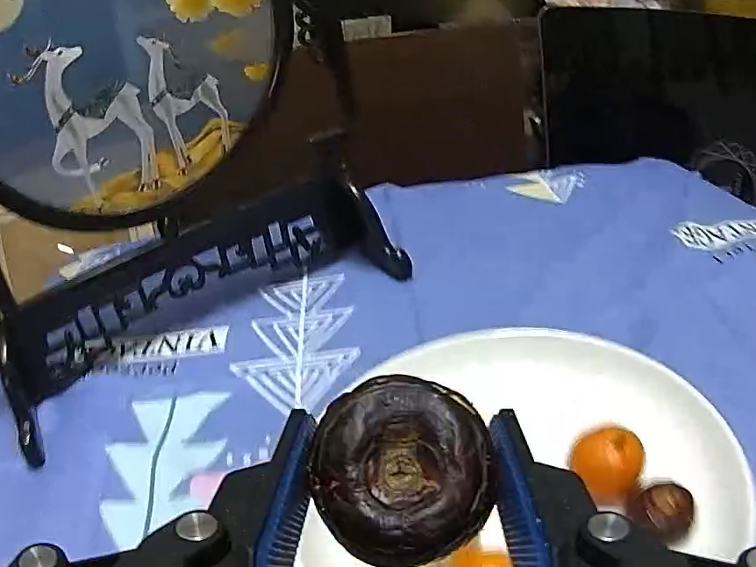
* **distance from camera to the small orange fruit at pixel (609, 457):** 26.3 cm
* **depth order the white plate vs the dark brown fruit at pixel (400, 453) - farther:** the white plate
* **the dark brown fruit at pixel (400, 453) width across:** 3.8 cm
